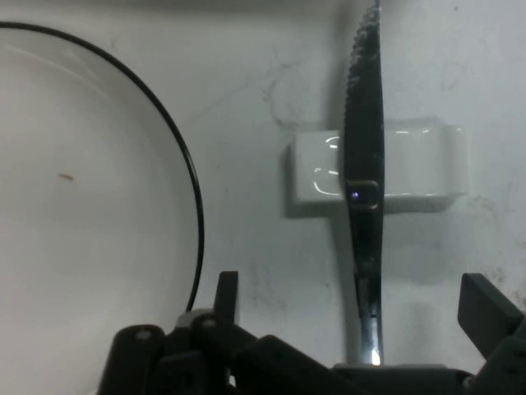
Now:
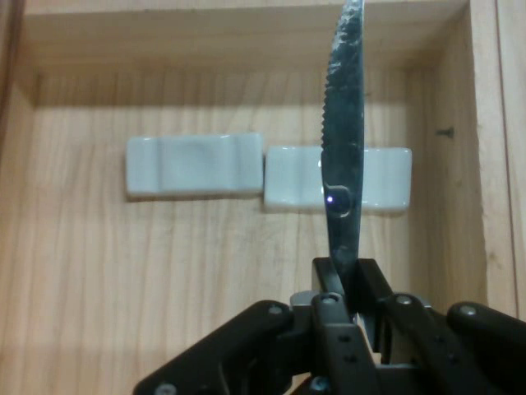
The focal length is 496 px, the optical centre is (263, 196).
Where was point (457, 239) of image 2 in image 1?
out of view
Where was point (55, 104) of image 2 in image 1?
out of view
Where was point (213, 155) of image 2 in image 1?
out of view
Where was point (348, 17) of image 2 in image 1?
moved
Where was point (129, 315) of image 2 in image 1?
out of view
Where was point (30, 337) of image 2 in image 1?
out of view
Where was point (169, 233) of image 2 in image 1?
out of view
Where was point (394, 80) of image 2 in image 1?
out of view
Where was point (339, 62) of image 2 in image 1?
moved
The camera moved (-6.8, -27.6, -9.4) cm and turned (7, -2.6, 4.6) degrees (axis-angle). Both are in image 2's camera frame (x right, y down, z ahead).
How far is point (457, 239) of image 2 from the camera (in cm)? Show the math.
Same point in image 1: out of view, so can't triangulate
Depth ≈ 32.7 cm
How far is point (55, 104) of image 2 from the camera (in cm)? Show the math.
Same point in image 1: out of view, so can't triangulate
Depth ≈ 42.2 cm
